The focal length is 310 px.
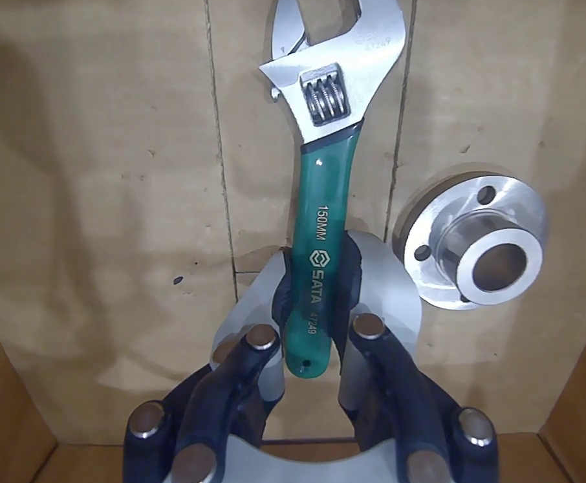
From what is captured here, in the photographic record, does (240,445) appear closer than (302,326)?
Yes

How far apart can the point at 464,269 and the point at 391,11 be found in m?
0.095

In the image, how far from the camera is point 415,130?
0.385 ft

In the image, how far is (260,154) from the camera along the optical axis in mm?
127

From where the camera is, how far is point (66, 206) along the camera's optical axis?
5.42 inches

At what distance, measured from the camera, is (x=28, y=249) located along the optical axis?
0.477 ft

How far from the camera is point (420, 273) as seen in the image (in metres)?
0.134

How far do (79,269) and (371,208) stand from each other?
5.33 inches

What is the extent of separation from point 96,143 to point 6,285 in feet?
0.286

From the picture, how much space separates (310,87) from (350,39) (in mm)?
20

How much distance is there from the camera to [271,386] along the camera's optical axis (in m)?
0.084

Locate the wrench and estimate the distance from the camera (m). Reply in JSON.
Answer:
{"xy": [332, 122], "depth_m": 0.111}

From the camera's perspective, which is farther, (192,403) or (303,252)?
(303,252)

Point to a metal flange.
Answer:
(477,238)

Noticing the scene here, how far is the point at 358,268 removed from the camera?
0.329ft

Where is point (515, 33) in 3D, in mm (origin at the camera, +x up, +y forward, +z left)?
(76, 103, -80)

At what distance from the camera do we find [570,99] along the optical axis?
109 millimetres

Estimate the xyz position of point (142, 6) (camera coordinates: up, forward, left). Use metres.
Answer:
(0.082, 0.111, 0.053)

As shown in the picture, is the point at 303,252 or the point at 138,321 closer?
the point at 303,252
